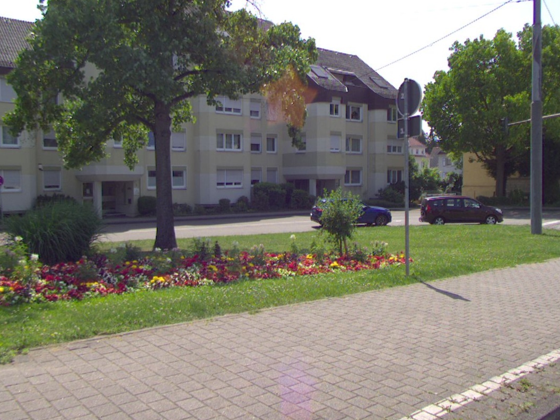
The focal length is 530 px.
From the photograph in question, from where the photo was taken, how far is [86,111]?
1551 centimetres

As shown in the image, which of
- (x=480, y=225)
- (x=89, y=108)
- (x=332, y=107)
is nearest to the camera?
(x=89, y=108)

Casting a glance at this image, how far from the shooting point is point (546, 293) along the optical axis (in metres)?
7.76

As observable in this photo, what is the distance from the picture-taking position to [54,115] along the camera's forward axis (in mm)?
17085

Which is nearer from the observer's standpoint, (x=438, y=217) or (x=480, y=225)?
(x=480, y=225)

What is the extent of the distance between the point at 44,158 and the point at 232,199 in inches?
535

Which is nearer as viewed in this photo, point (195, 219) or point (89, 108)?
point (89, 108)

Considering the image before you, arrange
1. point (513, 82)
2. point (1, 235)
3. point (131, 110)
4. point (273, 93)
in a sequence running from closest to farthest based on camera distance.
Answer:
point (1, 235) < point (273, 93) < point (131, 110) < point (513, 82)

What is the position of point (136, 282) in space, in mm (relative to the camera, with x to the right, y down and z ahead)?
(-1984, 963, 7170)

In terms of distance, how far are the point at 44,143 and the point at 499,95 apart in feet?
114

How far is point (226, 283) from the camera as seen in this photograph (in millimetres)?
7496

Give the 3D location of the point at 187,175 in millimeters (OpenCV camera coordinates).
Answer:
(-6912, -2501, 38758)

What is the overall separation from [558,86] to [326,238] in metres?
35.1

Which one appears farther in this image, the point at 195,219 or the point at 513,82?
the point at 513,82

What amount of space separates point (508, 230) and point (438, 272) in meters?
14.7

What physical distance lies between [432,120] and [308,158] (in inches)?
413

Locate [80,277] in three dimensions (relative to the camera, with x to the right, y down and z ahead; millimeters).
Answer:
(-2756, 902, 7152)

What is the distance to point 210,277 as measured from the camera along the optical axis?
7887 millimetres

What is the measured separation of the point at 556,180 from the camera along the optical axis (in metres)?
42.4

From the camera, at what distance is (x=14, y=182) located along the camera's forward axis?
3220 centimetres

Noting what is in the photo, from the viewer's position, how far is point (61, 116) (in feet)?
56.4

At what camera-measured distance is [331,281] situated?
8021 millimetres

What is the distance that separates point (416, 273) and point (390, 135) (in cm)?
3976
